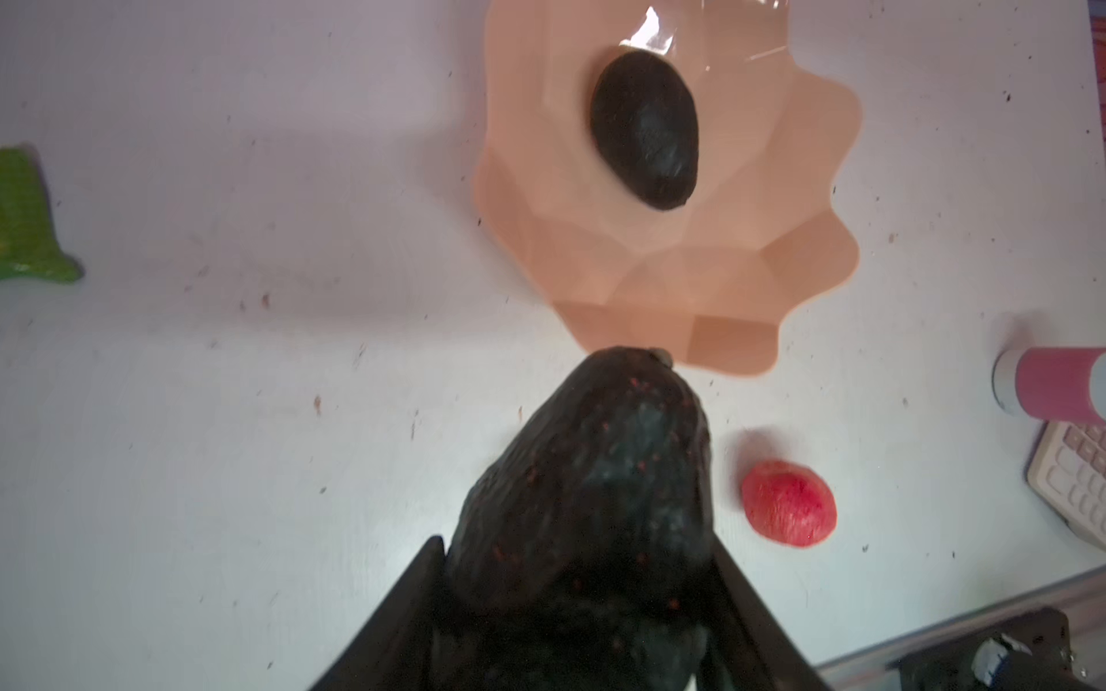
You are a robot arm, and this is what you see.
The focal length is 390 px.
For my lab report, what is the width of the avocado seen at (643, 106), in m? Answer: Approximately 0.067 m
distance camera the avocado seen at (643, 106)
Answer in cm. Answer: Approximately 23.3 cm
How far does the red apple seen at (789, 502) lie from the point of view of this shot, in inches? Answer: Approximately 10.0 in
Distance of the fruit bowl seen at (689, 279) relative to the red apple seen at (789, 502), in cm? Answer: Approximately 15.4 cm
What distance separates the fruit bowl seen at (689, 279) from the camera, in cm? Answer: Approximately 28.2 cm
